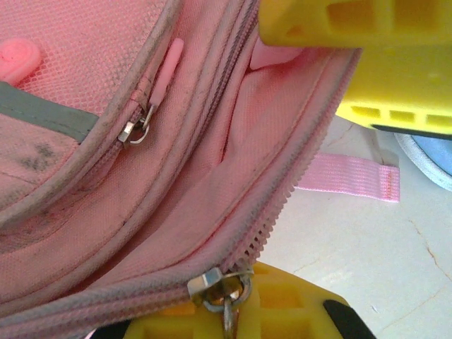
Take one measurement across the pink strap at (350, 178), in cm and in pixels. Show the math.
Real size ≈ 2.6 cm
Endpoints: (348, 193), (353, 157)
Apparent size = sqrt((353 - 348)^2 + (193 - 157)^2) = 36 px
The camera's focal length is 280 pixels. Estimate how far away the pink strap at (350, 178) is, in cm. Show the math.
Distance from the camera = focal length * real size / apparent size = 280 * 2.6 / 36 = 20.2 cm
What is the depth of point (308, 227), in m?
0.188
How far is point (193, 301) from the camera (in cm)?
6.6
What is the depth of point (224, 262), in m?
0.069
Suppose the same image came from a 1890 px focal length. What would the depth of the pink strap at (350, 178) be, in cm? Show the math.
Distance from the camera = focal length * real size / apparent size = 1890 * 2.6 / 36 = 136.5 cm
